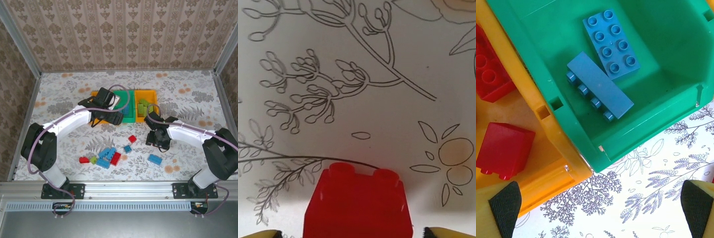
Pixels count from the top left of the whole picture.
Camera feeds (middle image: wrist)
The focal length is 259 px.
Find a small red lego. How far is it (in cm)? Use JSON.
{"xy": [356, 228], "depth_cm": 7.3}
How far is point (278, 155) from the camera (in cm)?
10.2
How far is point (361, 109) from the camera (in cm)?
9.3
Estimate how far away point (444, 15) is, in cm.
8.0
